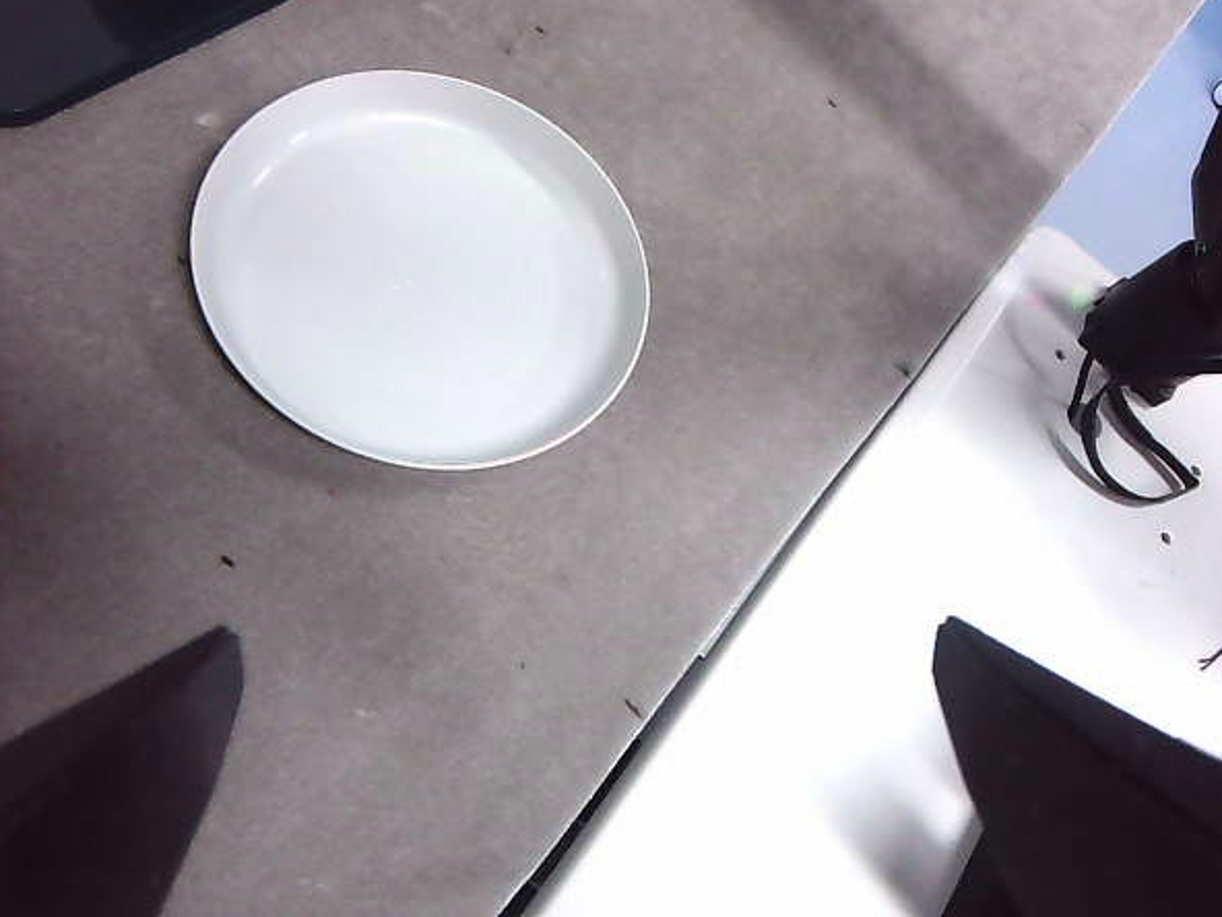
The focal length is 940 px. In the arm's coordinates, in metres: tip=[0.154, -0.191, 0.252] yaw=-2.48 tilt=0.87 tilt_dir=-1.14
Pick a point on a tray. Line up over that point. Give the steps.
Tray: pixel (40, 32)
Where the gripper would land: (420, 816)
Gap right in the image ≈ -0.181 m
Gap up in the image ≈ 0.292 m
Image right, in the arm's axes = (cos(yaw), sin(yaw)) = (cos(-2.48), sin(-2.48)) = (-0.789, -0.614)
Image up, in the arm's axes = (-sin(yaw), cos(yaw)) = (0.614, -0.789)
Move = gap right × image right + gap up × image up = -0.181 × (-0.789, -0.614) + 0.292 × (0.614, -0.789) = (0.322, -0.119) m
Target = tip + move = (0.154, -0.191) + (0.322, -0.119) = (0.476, -0.310) m
Distance to move = √(0.322² + (-0.119)²) = 0.343 m
Lined up to begin with (within 0.02 m)? 0.343 ≥ 0.02, so no
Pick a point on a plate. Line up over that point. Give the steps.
Plate: pixel (422, 267)
Where the gripper would land: (420, 816)
Gap right in the image ≈ -0.019 m
Gap up in the image ≈ 0.215 m
Image right, in the arm's axes = (cos(yaw), sin(yaw)) = (cos(-2.48), sin(-2.48)) = (-0.789, -0.614)
Image up, in the arm's axes = (-sin(yaw), cos(yaw)) = (0.614, -0.789)
Move = gap right × image right + gap up × image up = -0.019 × (-0.789, -0.614) + 0.215 × (0.614, -0.789) = (0.147, -0.158) m
Target = tip + move = (0.154, -0.191) + (0.147, -0.158) = (0.301, -0.349) m
Distance to move = √(0.147² + (-0.158)²) = 0.216 m
Lined up to begin with (within 0.02 m)? 0.216 ≥ 0.02, so no
